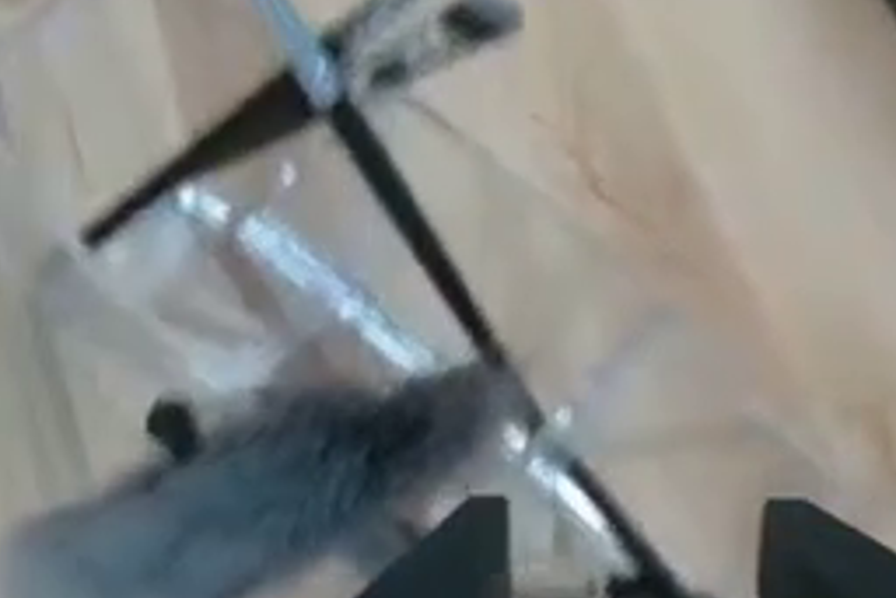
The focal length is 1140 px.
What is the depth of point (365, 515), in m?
0.130
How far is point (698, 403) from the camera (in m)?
0.292
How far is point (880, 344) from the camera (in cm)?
30.9
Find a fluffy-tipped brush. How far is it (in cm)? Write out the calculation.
Pixel: (218, 522)
Edge pixels: (231, 422), (295, 573)
Apparent size = sqrt((295 - 231)^2 + (573 - 422)^2) = 164 px
Actual size ≈ 1.9 cm
Depth = focal length * actual size / apparent size = 1140 * 1.9 / 164 = 13.2 cm
